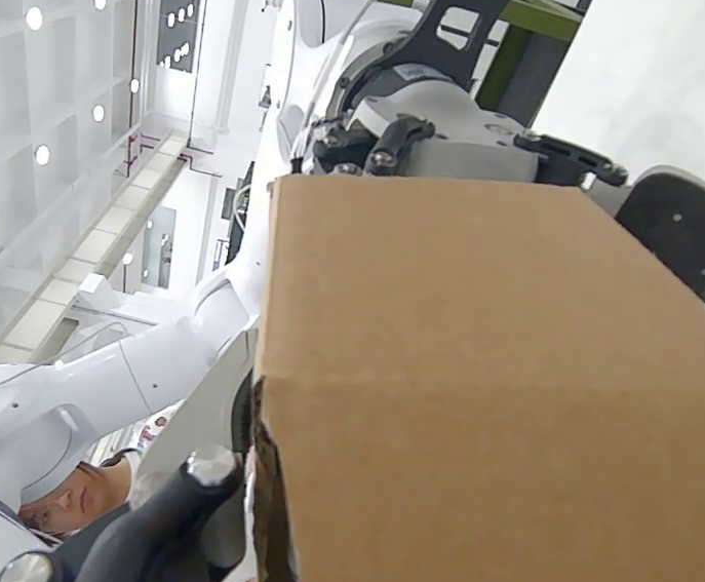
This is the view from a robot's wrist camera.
<question>Which is farther away in this picture, the carton at (x=515, y=443) or the point at (x=578, y=158)? Answer in a sentence.</question>
<answer>Of the carton at (x=515, y=443) and the point at (x=578, y=158), the one with the larger depth is the point at (x=578, y=158).</answer>
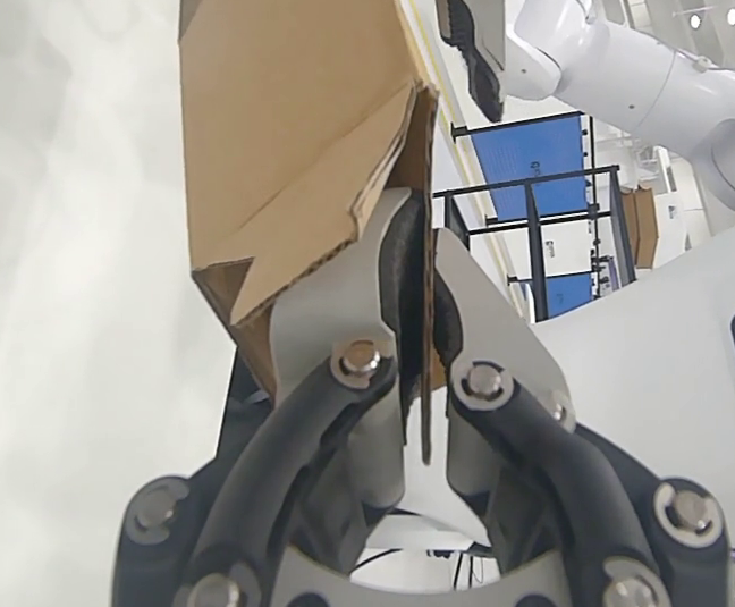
<question>Which is farther away in this picture, the point at (x=123, y=226) or the point at (x=53, y=357)? Answer in a sentence.</question>
<answer>Of the point at (x=123, y=226) and the point at (x=53, y=357), the one with the larger depth is the point at (x=123, y=226).</answer>
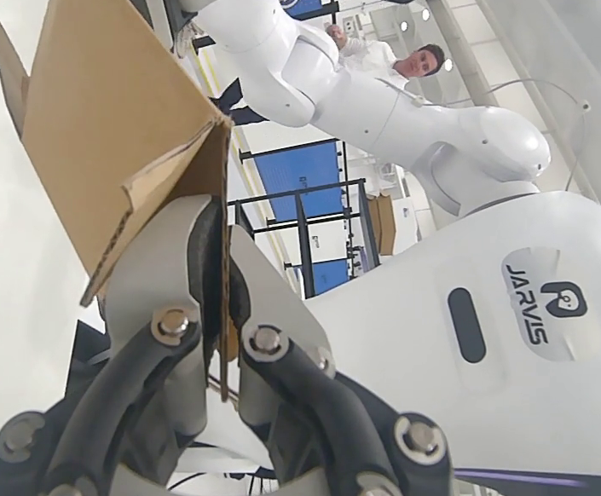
<question>Which is farther away in this picture, the point at (x=590, y=26) or the point at (x=37, y=28)? Answer in a sentence.</question>
<answer>Of the point at (x=590, y=26) and the point at (x=37, y=28), the one with the larger depth is the point at (x=590, y=26).</answer>
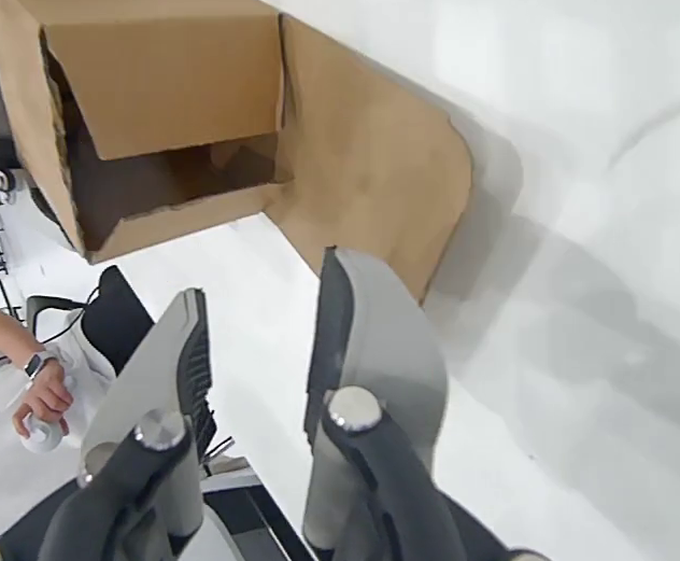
<question>Which is farther away in this picture, the carton at (x=136, y=62) or the table at (x=677, y=68)? Answer in a sentence.</question>
<answer>Of the carton at (x=136, y=62) and the table at (x=677, y=68), the one with the larger depth is the carton.</answer>
